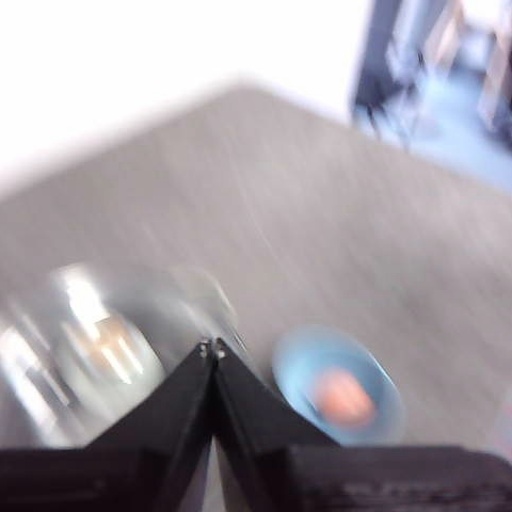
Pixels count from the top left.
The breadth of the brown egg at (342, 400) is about 5.2 cm.
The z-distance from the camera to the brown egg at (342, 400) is 51.7 cm.
